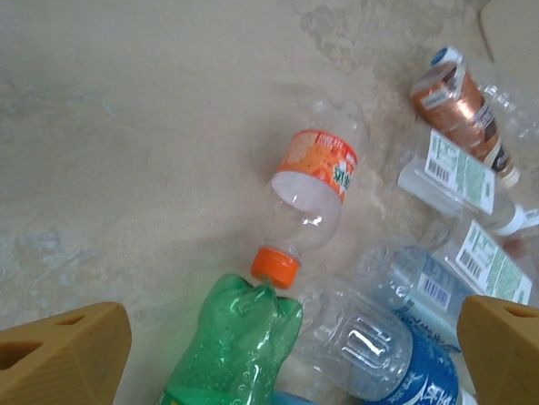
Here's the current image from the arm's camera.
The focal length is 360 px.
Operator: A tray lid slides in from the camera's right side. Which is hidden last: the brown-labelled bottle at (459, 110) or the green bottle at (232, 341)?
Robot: The green bottle
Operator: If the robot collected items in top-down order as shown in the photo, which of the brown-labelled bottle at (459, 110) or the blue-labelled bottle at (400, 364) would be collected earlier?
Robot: The brown-labelled bottle
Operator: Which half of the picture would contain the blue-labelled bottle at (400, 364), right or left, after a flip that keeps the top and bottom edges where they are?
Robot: Left
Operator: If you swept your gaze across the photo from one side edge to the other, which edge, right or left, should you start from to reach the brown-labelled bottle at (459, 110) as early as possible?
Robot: Right
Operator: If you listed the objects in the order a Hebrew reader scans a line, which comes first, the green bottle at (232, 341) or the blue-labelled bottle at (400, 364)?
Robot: The blue-labelled bottle
